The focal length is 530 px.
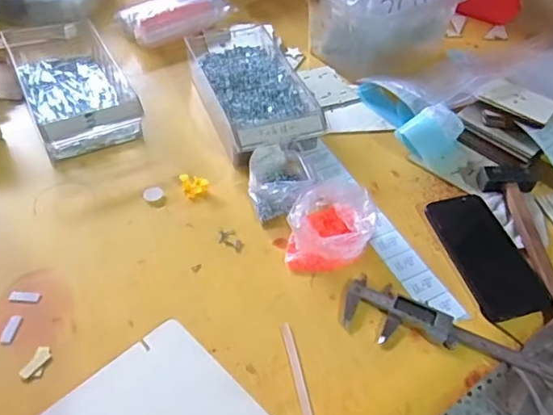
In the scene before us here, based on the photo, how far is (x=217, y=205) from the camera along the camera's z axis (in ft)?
2.102

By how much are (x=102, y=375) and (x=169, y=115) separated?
1.308ft

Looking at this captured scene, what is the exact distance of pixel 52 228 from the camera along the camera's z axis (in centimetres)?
61.2

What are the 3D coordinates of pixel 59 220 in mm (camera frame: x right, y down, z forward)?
(-245, 13, 621)

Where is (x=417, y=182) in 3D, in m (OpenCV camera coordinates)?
(0.187, -0.034, 0.692)

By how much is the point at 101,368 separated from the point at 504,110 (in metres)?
0.565

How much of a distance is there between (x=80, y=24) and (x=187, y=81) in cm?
19.3

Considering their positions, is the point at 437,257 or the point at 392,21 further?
the point at 392,21

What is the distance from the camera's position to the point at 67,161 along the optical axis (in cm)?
69.3

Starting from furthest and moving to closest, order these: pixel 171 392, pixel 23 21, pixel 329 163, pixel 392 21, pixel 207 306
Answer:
pixel 23 21 → pixel 392 21 → pixel 329 163 → pixel 207 306 → pixel 171 392

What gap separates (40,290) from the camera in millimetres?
553

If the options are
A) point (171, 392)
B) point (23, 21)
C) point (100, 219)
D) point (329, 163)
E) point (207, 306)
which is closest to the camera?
point (171, 392)

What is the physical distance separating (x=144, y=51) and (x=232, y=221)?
385 mm

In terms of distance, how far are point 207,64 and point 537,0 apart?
878 mm

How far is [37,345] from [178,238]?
0.561 ft

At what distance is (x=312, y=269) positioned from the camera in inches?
22.78

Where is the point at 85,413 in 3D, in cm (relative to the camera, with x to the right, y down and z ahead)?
(-15.9, 17.2, 46.8)

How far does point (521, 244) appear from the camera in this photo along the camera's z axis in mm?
612

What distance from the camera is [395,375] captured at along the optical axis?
505 mm

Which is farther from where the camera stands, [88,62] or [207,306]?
[88,62]

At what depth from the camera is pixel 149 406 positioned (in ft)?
1.561

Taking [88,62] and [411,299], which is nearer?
[411,299]

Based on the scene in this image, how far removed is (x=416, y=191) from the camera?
2.223 feet
